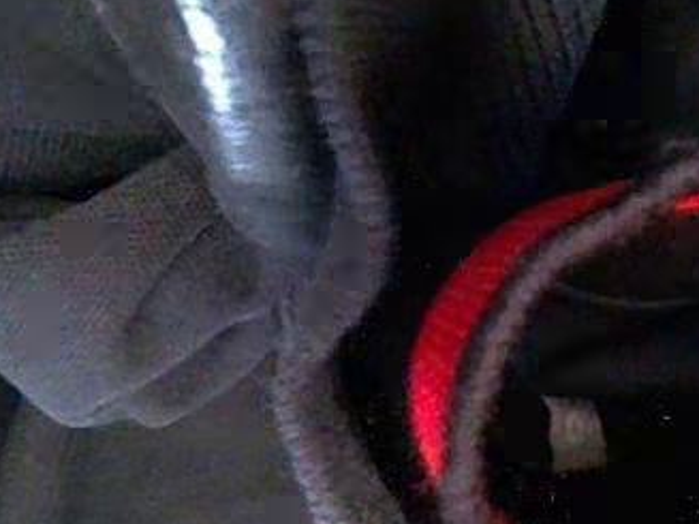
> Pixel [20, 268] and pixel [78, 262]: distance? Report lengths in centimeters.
About 0.6 cm, straight-line.
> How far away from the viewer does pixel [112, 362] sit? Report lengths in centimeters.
I'd say 9.4 cm.
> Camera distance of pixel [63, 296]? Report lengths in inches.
Around 3.7 in.
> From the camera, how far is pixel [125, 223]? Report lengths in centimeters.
It's roughly 9.4 cm from the lens.
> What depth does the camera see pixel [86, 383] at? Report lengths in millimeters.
Approximately 94 mm.
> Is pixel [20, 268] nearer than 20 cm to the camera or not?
yes
